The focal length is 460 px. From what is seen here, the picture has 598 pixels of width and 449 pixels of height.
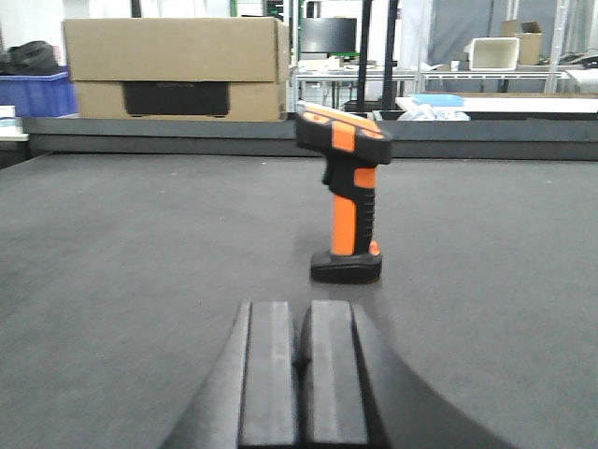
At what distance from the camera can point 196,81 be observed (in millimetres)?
1059

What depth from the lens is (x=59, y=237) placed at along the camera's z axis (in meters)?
0.62

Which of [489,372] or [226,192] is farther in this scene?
[226,192]

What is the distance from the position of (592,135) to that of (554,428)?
2.864 feet

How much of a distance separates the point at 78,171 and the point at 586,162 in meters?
1.04

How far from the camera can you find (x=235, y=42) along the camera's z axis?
102.1 cm

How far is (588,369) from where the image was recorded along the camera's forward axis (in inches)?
14.16

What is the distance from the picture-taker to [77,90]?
42.48 inches

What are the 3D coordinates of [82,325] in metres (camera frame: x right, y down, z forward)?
(-0.194, 0.103, 0.419)

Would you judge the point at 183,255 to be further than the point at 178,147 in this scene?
No

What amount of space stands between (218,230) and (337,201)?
0.23 meters

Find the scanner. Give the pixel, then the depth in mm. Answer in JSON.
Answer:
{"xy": [344, 200], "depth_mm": 470}

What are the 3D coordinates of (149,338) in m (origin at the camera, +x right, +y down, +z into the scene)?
(-0.129, 0.110, 0.401)

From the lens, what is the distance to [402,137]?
1022 mm

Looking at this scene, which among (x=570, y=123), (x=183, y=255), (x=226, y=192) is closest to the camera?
(x=183, y=255)

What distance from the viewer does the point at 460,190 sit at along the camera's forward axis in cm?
80.5

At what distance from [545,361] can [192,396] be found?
275 mm

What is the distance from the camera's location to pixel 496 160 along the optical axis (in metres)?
1.00
